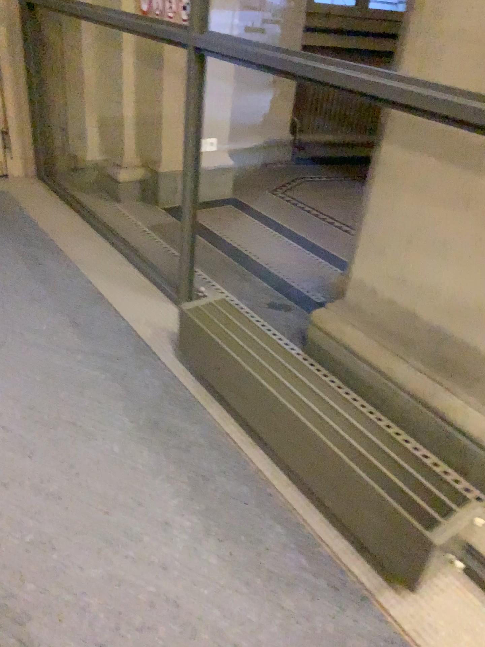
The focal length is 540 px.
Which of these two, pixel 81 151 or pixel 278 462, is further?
pixel 81 151

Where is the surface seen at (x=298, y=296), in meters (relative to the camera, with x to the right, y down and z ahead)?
(0.29, -0.11, 2.79)

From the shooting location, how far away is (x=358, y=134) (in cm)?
494

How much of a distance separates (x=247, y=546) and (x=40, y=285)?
171 centimetres

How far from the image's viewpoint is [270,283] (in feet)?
9.39

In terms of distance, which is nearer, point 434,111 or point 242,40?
point 434,111

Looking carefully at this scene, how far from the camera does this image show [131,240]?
316cm

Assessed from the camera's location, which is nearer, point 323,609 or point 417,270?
point 323,609

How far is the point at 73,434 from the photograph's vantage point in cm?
179

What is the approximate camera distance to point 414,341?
1.98 m

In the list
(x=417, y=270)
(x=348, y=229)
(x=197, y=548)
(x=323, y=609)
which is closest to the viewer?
(x=323, y=609)

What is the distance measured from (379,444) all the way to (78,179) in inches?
123

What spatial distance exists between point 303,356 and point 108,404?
2.79 ft

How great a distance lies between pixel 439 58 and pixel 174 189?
2.28 metres

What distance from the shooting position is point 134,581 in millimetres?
1381

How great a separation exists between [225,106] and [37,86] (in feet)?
4.29

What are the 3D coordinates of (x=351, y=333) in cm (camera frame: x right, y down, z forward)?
(44, 7, 217)

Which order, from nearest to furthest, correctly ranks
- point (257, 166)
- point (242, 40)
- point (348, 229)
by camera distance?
point (242, 40)
point (348, 229)
point (257, 166)

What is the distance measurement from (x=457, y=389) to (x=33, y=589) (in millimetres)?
1424

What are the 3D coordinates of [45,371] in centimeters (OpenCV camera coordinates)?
(-76, 21, 207)

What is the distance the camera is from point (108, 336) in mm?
2309

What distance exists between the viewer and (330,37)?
14.0 feet

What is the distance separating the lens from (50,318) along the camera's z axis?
2.38 meters
